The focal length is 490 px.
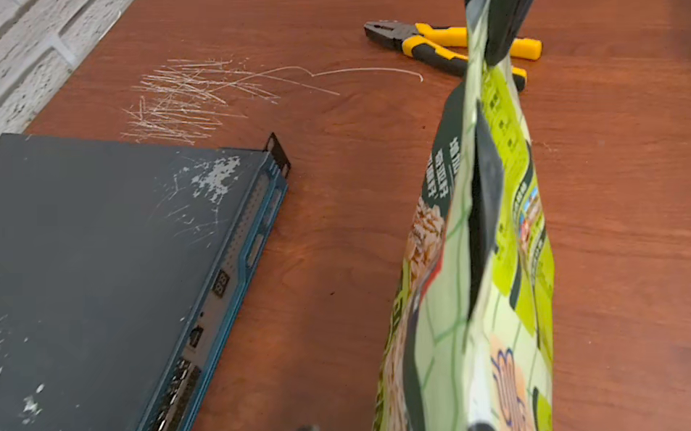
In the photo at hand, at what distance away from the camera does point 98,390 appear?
0.321 metres

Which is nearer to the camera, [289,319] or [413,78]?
[289,319]

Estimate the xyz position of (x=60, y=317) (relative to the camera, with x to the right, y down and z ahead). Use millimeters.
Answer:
(-188, 62, 358)

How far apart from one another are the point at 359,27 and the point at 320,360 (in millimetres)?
329

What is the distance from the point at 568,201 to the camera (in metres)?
0.343

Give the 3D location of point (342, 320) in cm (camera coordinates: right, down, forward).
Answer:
(0.0, 6.6, 34.6)

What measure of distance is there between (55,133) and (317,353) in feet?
1.292

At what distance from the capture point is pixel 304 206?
40.5 cm

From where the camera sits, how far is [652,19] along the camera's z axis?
0.409 meters

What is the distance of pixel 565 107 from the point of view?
38.6cm

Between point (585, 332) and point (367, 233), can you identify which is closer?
point (585, 332)

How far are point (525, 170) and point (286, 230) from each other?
0.241m

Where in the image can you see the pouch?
(463, 319)

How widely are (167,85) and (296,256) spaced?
279 millimetres

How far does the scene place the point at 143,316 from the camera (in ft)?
1.109

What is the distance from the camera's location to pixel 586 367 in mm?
287

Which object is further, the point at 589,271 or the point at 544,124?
the point at 544,124

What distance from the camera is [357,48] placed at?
493mm
